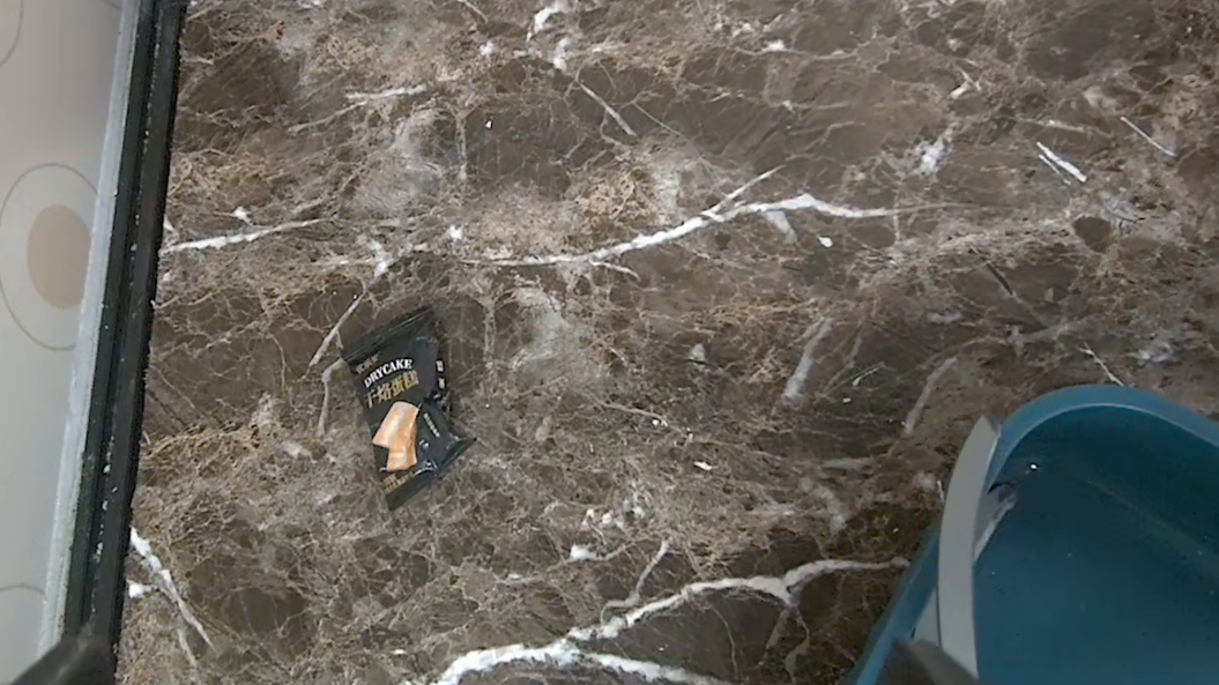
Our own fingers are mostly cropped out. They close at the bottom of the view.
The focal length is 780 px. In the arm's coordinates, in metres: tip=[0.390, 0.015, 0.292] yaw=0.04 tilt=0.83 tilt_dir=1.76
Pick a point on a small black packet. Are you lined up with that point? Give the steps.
Small black packet: pixel (402, 409)
Where the gripper would land, going straight down: (591, 578)
Offset right in the picture: about -0.086 m
Offset up in the picture: about 0.071 m
Picture right, in the arm's axes = (cos(yaw), sin(yaw)) = (cos(0.04), sin(0.04)) = (0.999, 0.040)
Picture up, in the arm's axes = (-sin(yaw), cos(yaw)) = (-0.040, 0.999)
Move = offset right * picture right + offset up * picture up = -0.086 * (0.999, 0.040) + 0.071 * (-0.040, 0.999) = (-0.089, 0.067) m
Goal = tip + move = (0.390, 0.015) + (-0.089, 0.067) = (0.301, 0.082) m
Distance to move = sqrt((-0.089)^2 + 0.067^2) = 0.111 m
Lined up (within 0.02 m)? 0.111 >= 0.02, so no
